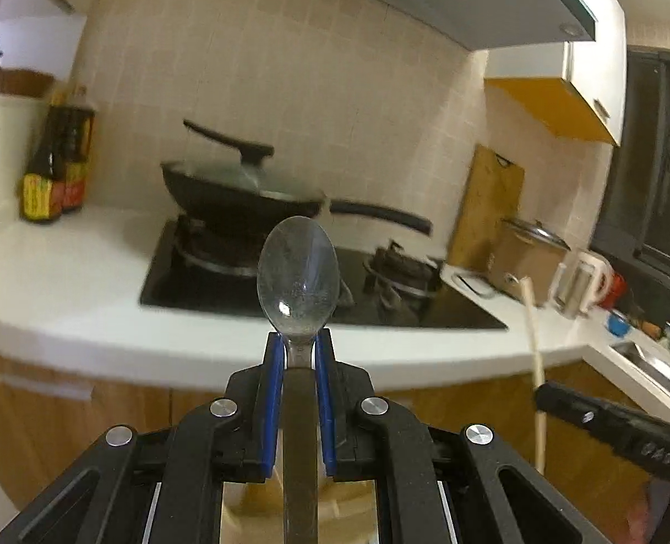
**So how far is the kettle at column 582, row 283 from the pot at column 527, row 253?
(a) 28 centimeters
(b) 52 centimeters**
(a)

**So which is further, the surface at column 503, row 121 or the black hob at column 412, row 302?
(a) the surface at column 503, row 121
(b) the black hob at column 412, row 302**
(a)

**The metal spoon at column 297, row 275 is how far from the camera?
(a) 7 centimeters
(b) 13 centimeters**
(b)

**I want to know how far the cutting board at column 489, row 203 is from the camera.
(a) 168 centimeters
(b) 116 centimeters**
(b)

